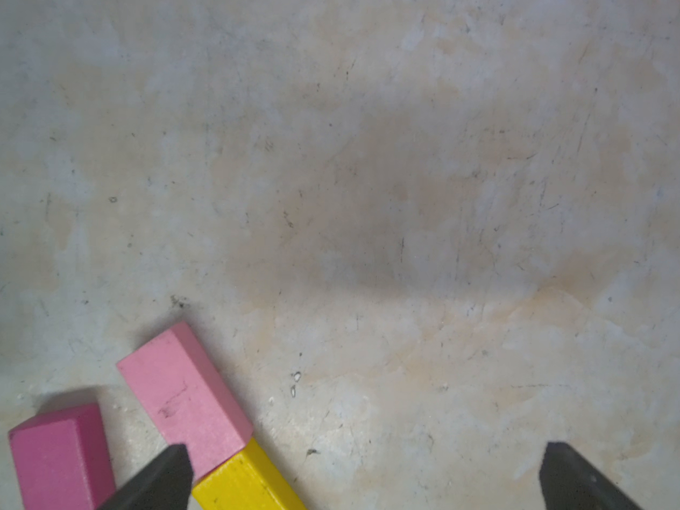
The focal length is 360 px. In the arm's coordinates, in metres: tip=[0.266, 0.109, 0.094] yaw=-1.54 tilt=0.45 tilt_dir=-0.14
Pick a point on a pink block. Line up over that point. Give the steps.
Pink block: at (184, 399)
Going straight down, the gripper lands at: (359, 347)
Offset right in the image ≈ -0.077 m
Offset up in the image ≈ -0.016 m
Image right, in the arm's axes = (cos(yaw), sin(yaw)) = (cos(-1.54), sin(-1.54)) = (0.031, -1.000)
Image up, in the arm's axes = (-sin(yaw), cos(yaw)) = (1.000, 0.031)
Move = offset right × image right + offset up × image up = -0.077 × (0.031, -1.000) + (-0.016) × (1.000, 0.031) = (-0.018, 0.077) m
Target = tip + move = (0.266, 0.109) + (-0.018, 0.077) = (0.248, 0.186) m
Length of the move = √((-0.018)² + 0.077²) = 0.079 m
Already lined up (within 0.02 m)? 0.079 ≥ 0.02, so no
